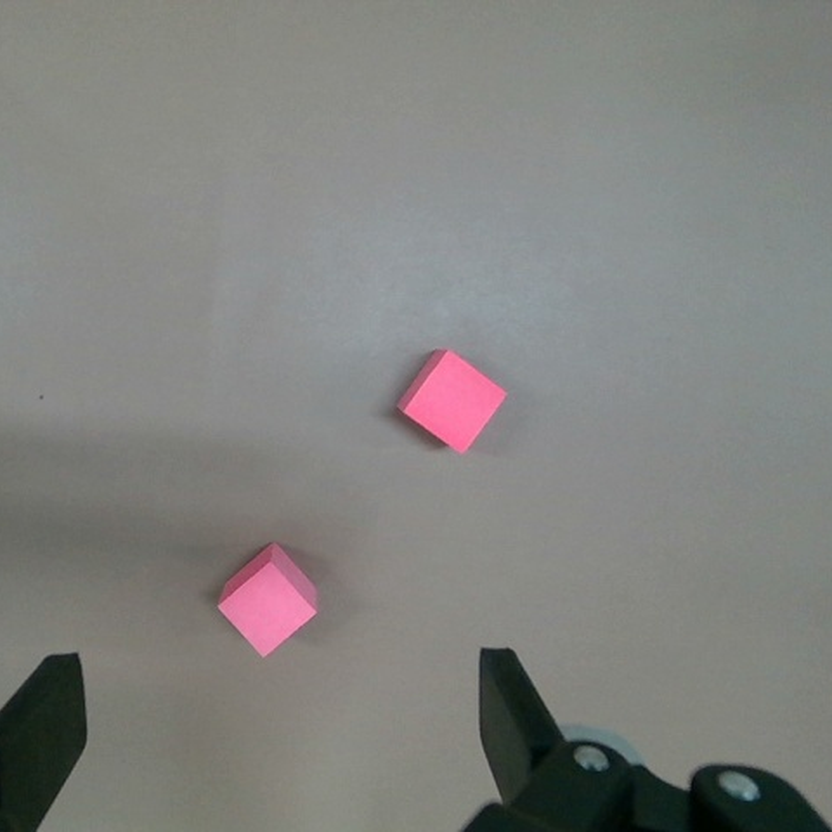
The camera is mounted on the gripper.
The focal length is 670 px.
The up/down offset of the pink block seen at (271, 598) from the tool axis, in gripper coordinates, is 13 cm down.
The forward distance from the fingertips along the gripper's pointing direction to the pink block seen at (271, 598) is 37 cm.
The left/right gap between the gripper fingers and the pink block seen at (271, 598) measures 3 cm left.
